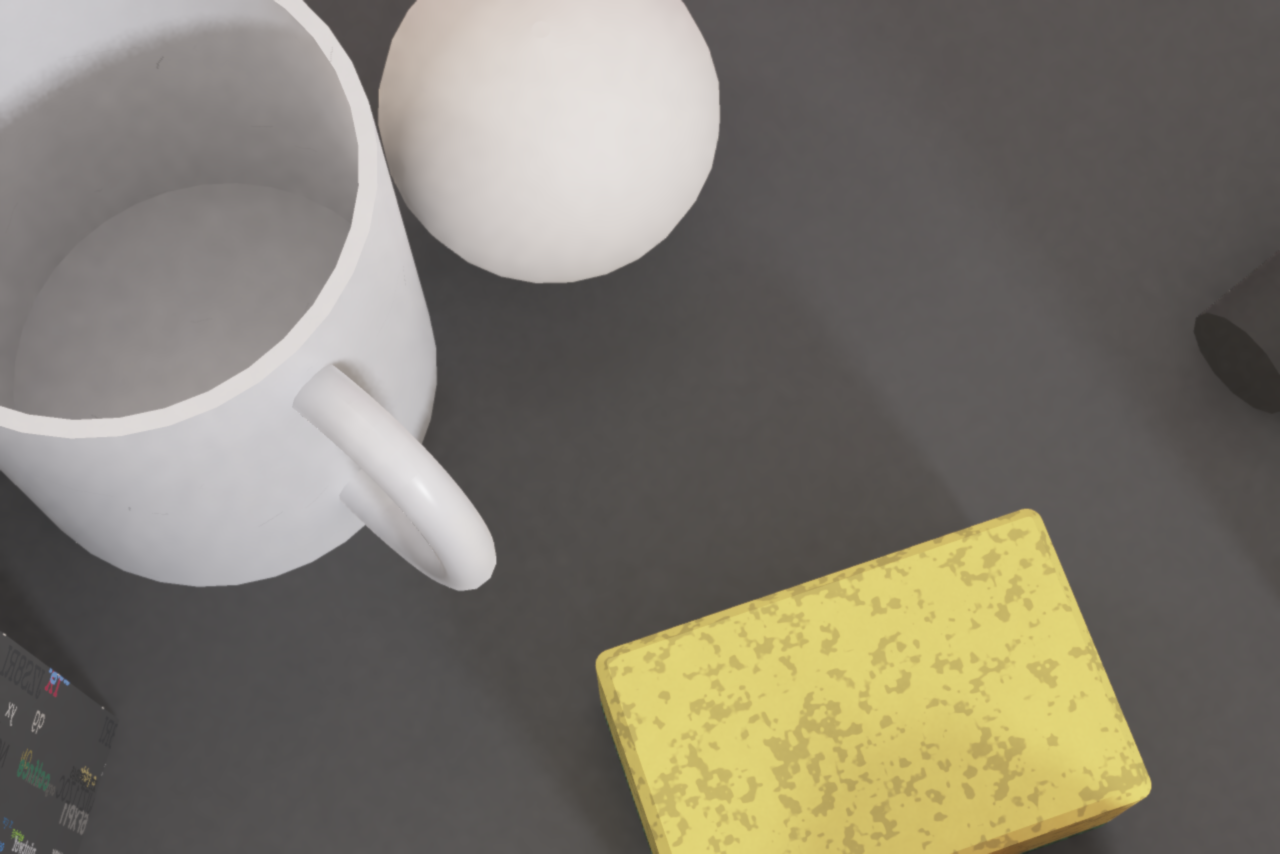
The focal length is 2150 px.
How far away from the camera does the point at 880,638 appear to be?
1.252 feet

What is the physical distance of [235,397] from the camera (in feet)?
1.10

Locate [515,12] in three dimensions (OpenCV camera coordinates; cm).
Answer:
(-2.3, -7.5, 39.1)

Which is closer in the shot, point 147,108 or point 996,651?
point 996,651

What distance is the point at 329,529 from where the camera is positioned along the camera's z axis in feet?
1.37

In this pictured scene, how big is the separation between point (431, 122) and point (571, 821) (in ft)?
0.44

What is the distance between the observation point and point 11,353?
435 mm

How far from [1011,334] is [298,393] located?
0.527 ft

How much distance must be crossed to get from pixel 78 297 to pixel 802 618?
0.17 metres

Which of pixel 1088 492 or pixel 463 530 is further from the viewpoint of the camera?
pixel 1088 492

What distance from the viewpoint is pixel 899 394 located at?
43.8cm

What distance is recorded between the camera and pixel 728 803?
37.3cm

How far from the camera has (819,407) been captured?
0.44m

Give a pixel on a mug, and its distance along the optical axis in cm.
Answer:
(194, 274), 44.3 cm

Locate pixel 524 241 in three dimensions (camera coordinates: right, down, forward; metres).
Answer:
(-0.022, -0.035, 0.402)

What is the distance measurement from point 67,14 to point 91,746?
5.32 inches

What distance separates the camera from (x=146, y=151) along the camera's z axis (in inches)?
16.94

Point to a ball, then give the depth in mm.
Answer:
(549,129), 389 mm

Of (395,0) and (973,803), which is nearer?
(973,803)
